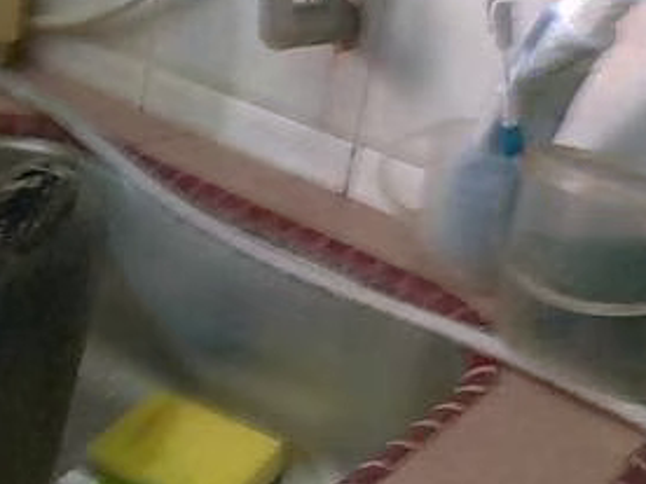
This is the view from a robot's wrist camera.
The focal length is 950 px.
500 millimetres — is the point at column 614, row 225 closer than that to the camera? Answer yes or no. yes
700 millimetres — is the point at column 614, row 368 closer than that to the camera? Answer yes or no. yes
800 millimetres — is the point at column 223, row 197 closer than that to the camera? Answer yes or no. yes
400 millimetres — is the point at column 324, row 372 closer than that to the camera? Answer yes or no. no
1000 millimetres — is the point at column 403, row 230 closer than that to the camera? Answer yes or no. yes
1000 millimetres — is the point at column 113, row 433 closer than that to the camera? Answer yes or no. yes
